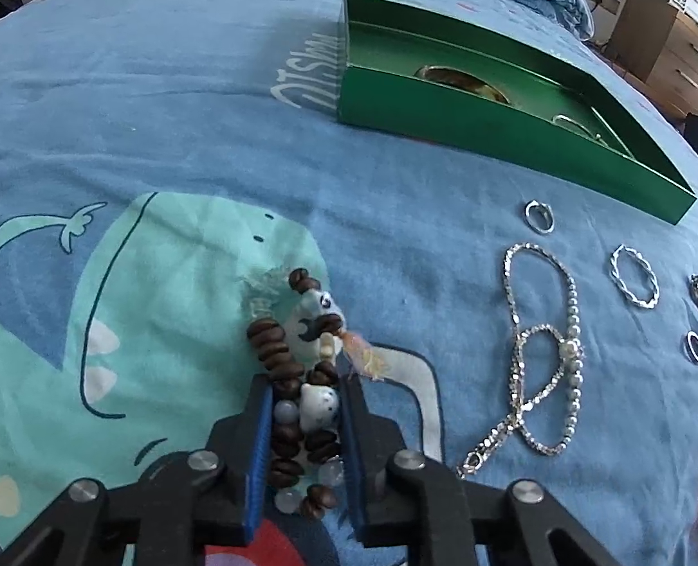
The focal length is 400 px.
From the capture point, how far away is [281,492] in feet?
0.331

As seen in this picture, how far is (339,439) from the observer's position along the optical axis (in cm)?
10.3

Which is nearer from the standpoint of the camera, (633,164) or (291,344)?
(291,344)

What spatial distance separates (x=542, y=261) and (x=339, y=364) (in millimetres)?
118

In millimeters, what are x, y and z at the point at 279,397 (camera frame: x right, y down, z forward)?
(-20, 33, 110)

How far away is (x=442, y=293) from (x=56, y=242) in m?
0.160

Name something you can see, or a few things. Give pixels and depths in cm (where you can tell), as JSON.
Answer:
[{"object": "pearl-and-rhinestone chain", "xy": [544, 350]}, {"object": "green tray", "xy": [473, 119], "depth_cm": 19.9}, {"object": "brown bead bracelet", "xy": [287, 356]}]

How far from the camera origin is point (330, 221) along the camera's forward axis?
162mm

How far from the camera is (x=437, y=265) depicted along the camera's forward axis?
161 mm

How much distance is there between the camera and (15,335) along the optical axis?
106 millimetres

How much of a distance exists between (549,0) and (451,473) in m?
1.481

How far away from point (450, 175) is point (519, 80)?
0.236m

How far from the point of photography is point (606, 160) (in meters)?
0.210

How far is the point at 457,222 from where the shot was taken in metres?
0.177

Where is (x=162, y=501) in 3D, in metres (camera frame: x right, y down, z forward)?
(-0.033, 0.040, 0.058)

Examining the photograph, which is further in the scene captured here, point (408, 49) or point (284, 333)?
point (408, 49)

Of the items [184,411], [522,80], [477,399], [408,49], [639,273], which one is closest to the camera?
[184,411]

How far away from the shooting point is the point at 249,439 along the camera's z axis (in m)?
0.081
